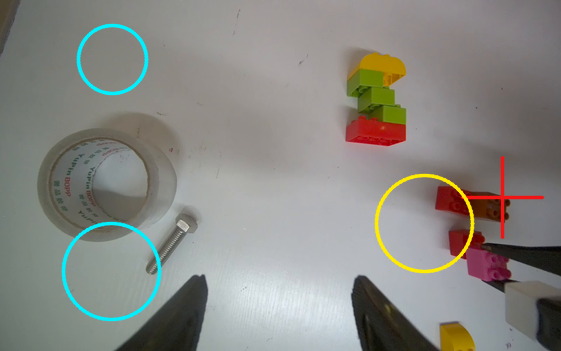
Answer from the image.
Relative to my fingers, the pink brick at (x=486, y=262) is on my right.
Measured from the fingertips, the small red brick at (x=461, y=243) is 29.6 cm away.
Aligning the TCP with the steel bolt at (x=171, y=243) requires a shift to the left.
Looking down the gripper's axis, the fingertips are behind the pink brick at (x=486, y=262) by 10.0 cm.
